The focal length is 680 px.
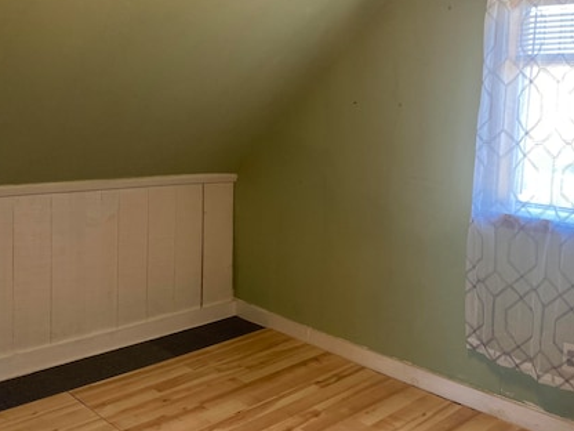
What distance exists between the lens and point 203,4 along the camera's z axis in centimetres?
278

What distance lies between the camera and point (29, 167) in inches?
130

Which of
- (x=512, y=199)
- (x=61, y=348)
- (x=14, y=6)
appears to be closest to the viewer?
(x=14, y=6)

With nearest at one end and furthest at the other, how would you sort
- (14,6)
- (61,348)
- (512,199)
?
(14,6) < (512,199) < (61,348)

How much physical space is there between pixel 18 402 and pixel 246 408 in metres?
1.02

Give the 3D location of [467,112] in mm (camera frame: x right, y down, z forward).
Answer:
(811, -463, 3019)

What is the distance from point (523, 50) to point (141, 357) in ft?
8.15

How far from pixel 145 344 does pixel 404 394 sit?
1495 mm

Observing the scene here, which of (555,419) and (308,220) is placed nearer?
(555,419)

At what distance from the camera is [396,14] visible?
10.7ft

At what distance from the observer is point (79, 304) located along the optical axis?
12.2 ft

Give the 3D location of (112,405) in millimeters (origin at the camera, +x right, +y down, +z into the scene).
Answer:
(-788, 859, 3217)

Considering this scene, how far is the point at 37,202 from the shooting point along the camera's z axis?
11.4ft

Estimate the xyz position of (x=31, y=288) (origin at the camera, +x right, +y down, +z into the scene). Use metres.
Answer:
(-1.27, 0.36, 3.54)

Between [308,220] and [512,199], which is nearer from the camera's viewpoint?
[512,199]

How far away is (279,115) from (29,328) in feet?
5.59

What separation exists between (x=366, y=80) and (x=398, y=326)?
1257 millimetres

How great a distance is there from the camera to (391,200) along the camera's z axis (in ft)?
11.2

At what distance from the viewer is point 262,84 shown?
3.51 m

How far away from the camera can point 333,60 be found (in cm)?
355

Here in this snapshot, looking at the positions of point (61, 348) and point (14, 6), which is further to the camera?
point (61, 348)

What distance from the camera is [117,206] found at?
3789 mm

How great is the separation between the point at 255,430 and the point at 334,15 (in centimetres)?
192
